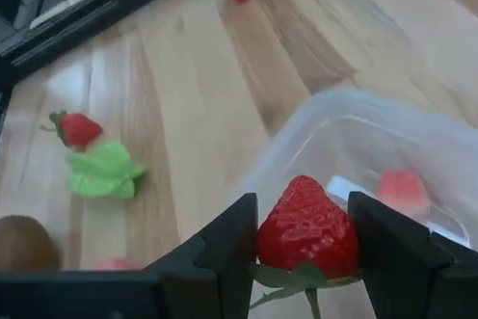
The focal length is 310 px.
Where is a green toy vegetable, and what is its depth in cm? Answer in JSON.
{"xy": [104, 172], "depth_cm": 23.6}
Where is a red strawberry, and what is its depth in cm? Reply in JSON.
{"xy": [78, 130], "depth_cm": 29.9}
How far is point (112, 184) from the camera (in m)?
0.235
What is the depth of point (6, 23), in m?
2.940
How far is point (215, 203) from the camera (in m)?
0.228
